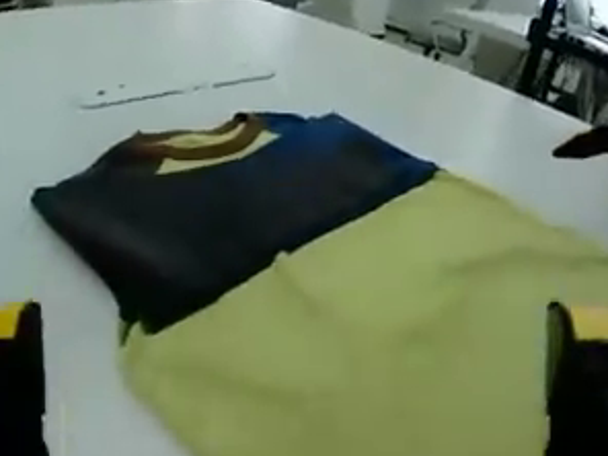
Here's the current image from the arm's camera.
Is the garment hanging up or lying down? Lying down on the table
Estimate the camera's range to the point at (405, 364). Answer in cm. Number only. 23.8
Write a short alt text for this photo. A dark and yellow-green garment lies on a white table between the black and yellow jaws of a gripper.
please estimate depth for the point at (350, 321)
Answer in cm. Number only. 26.0
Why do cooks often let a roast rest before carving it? So it keeps more of its juices
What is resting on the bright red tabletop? The tabletop is white, not red, and a piece of clothing is resting on it.
